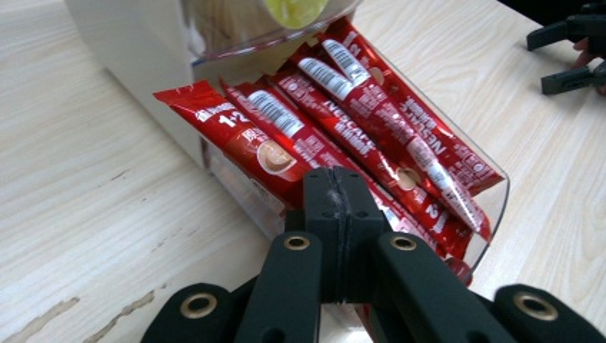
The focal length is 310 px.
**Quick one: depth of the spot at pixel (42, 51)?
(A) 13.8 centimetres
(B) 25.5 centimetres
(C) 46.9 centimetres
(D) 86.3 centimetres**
B

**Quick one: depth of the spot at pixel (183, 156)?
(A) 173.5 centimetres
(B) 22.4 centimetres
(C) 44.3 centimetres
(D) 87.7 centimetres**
B

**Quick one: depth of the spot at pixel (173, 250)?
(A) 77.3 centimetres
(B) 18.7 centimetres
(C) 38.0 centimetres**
B

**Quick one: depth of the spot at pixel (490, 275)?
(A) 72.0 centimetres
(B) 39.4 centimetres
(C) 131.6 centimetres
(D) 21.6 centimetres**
D

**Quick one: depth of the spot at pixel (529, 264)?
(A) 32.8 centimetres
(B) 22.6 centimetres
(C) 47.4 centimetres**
B

